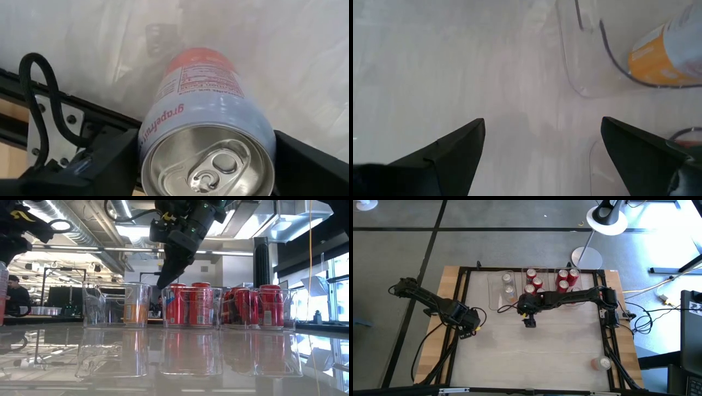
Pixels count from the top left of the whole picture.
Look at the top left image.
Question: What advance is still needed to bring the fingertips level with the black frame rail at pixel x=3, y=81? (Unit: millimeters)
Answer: Approx. 100 mm

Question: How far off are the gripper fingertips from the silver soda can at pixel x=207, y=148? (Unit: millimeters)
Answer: Approx. 24 mm

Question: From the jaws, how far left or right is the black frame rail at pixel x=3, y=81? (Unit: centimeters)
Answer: Left by 17.6 cm

